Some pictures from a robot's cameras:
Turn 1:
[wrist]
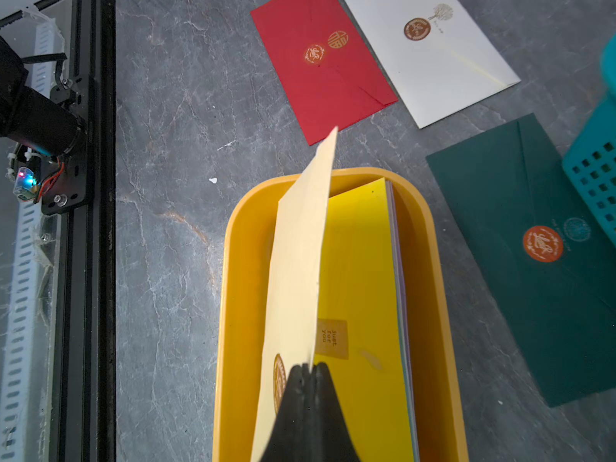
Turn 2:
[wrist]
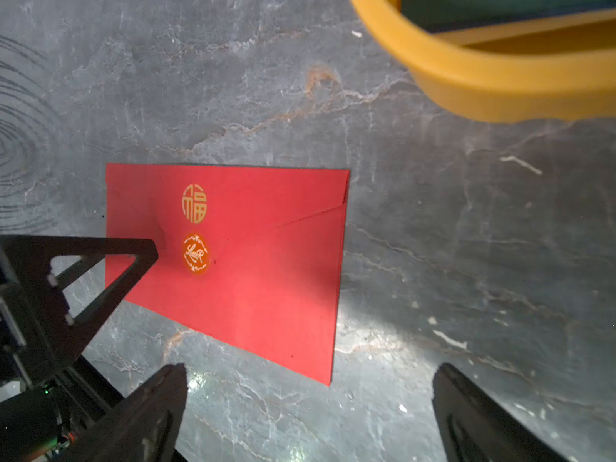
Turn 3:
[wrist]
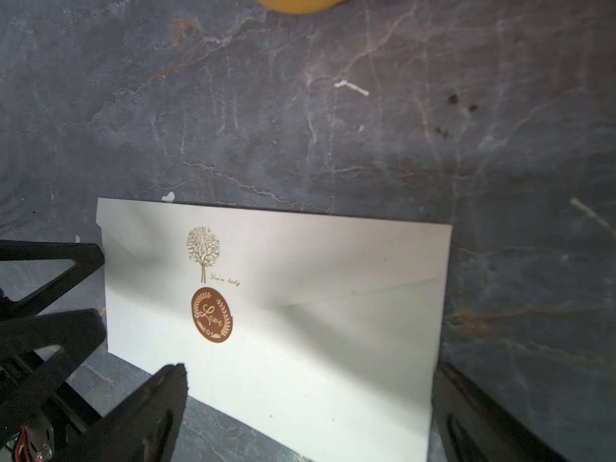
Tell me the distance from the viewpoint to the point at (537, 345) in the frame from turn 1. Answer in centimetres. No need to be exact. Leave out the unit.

21

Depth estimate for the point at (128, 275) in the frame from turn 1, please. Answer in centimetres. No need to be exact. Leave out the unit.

30

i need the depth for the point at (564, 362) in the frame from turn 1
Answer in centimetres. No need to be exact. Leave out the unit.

21

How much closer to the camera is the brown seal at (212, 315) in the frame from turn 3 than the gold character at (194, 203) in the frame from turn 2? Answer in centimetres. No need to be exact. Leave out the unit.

4

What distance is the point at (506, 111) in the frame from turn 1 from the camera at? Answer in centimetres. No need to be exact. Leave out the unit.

26

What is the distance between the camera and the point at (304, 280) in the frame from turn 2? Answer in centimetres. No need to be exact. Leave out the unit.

15

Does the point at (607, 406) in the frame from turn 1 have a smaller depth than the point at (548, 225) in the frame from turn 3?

no

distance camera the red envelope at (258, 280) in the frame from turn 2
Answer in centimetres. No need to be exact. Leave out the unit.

16

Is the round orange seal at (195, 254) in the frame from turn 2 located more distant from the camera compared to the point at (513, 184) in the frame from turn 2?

yes

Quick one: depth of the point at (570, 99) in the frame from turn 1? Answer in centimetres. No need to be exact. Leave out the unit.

25

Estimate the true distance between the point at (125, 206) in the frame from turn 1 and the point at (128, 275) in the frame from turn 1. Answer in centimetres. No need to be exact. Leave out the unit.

9

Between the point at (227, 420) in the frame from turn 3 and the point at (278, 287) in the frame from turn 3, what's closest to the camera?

point at (278, 287) in the frame from turn 3

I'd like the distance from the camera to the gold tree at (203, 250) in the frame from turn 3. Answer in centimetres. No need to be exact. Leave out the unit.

14

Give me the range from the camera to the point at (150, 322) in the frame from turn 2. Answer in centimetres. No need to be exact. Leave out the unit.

22

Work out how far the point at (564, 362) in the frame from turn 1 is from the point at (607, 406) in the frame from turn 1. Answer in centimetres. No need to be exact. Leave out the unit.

4

